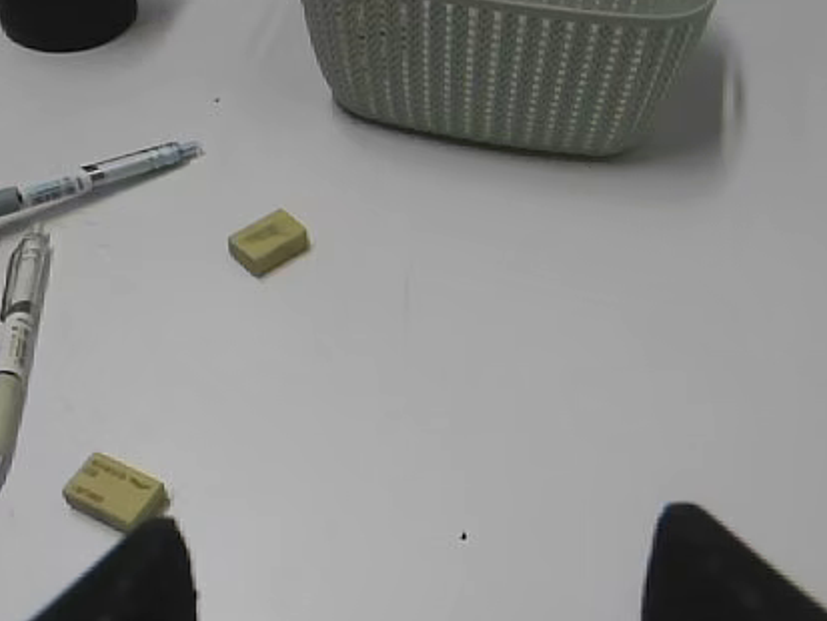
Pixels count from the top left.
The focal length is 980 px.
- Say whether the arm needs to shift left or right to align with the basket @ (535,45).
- I'm going with right.
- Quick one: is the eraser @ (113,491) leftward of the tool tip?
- yes
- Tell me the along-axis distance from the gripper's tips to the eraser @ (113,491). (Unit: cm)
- 22.2cm in the pointing direction.
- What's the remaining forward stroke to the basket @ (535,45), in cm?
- About 37.4cm.
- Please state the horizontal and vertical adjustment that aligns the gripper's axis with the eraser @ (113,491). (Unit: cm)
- Move the gripper 11.3cm to the left and 11.6cm down.
